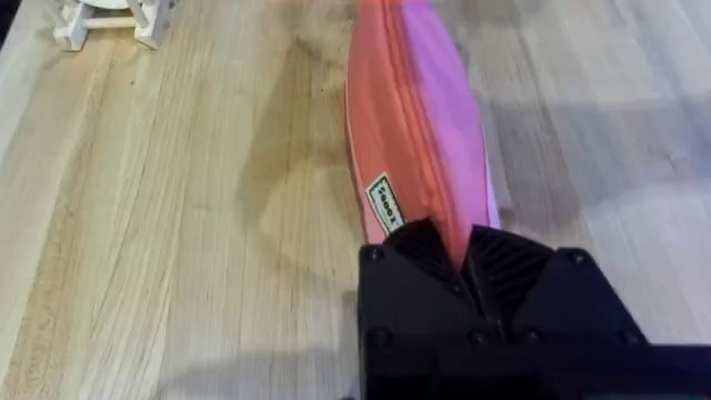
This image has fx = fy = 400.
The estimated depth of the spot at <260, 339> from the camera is 24 cm.
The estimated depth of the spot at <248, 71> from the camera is 34 cm.
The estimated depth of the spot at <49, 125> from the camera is 32 cm.
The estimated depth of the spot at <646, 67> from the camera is 33 cm.
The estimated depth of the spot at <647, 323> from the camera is 24 cm.
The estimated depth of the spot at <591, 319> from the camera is 13 cm.
